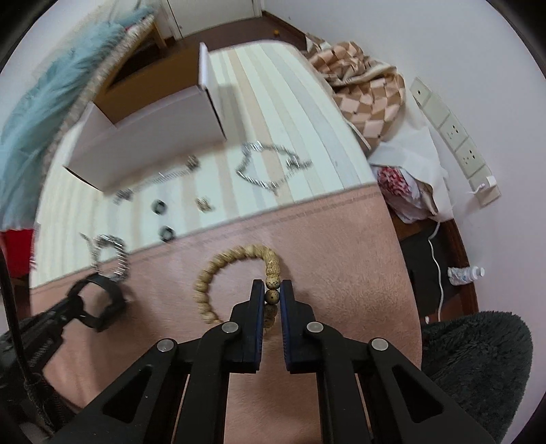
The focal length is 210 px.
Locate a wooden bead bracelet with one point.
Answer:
(234, 256)

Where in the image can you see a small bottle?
(464, 273)

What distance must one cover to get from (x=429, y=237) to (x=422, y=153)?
270 millimetres

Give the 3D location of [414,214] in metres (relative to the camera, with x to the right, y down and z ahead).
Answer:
(0.435, -0.052, 0.533)

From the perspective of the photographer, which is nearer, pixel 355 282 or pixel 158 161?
pixel 355 282

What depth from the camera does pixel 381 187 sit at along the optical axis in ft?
1.700

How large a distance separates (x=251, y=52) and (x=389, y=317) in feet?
1.358

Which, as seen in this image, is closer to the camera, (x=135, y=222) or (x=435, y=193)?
(x=135, y=222)

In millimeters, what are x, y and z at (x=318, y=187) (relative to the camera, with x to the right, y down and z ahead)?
(40, -38, 174)

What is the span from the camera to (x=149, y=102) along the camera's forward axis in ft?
0.716

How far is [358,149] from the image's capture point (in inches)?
7.22

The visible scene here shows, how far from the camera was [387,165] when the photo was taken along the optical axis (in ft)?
1.585

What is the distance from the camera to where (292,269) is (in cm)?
15.7

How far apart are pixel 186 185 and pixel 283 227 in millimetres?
101

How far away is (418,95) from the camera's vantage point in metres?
0.448

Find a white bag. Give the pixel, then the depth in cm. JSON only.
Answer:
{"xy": [410, 177], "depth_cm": 43.7}

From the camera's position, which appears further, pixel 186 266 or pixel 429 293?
pixel 429 293

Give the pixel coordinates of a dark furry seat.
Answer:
(477,368)

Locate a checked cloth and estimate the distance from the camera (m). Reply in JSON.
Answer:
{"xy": [361, 89], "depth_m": 0.518}

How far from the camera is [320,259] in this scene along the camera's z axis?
0.515ft

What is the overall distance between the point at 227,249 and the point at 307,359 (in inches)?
4.62

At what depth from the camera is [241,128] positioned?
0.202 m
